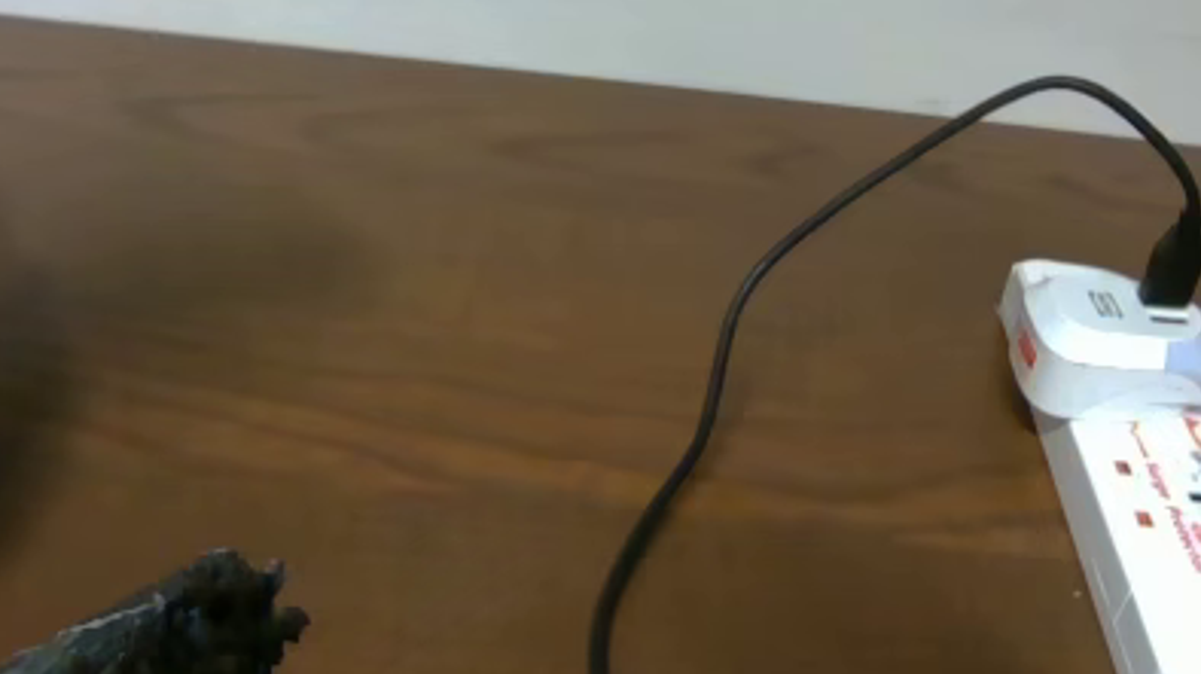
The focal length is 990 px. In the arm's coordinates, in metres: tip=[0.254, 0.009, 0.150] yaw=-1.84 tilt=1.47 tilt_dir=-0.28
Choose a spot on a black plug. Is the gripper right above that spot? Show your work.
Black plug: at (1175, 266)
Going straight down, the gripper lands: below the picture
Gap right in the picture: about 0.172 m
Gap up in the picture: about 0.259 m
Picture right, in the arm's axes = (cos(yaw), sin(yaw)) = (cos(-1.84), sin(-1.84)) = (-0.266, -0.964)
Picture up, in the arm's axes = (-sin(yaw), cos(yaw)) = (0.964, -0.266)
Move = gap right * picture right + gap up * picture up = 0.172 * (-0.266, -0.964) + 0.259 * (0.964, -0.266) = (0.204, -0.235) m
Goal = tip + move = (0.254, 0.009) + (0.204, -0.235) = (0.458, -0.226) m
Length of the move = sqrt(0.204^2 + (-0.235)^2) = 0.311 m
Lined up (within 0.02 m)? 0.311 >= 0.02, so no
